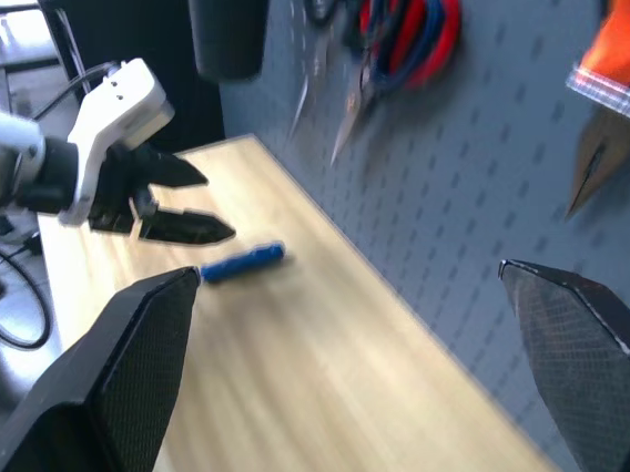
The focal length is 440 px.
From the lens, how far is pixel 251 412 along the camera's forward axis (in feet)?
1.081

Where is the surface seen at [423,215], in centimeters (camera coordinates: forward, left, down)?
(33.7, -8.3, -1.6)

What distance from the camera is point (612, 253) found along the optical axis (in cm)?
21.3

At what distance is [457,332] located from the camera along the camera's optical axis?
346 mm

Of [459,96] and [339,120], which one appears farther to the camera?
[339,120]

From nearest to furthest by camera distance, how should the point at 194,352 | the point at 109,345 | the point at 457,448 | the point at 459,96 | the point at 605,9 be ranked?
the point at 109,345 → the point at 605,9 → the point at 459,96 → the point at 457,448 → the point at 194,352

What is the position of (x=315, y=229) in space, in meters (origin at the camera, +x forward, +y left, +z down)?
(0.488, -0.001, -0.006)

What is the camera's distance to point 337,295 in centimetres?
41.8

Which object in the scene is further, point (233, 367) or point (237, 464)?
point (233, 367)

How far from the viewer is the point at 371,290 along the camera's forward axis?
0.422 m

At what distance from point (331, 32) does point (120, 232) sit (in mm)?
234

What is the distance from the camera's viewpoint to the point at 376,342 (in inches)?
14.87

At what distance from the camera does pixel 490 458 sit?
0.306 metres

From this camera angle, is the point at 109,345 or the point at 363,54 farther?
the point at 363,54

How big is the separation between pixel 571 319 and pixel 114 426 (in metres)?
0.078

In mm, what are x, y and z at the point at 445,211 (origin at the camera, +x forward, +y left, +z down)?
(313, -93, -18)

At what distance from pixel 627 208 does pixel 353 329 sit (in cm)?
23.7

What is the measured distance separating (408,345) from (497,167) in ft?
0.591

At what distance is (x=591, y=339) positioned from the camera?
7.2cm

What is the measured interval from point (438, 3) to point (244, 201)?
1.109 feet

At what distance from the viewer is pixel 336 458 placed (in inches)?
12.04

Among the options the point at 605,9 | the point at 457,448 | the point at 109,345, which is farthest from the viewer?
the point at 457,448

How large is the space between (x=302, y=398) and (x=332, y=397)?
0.077 ft
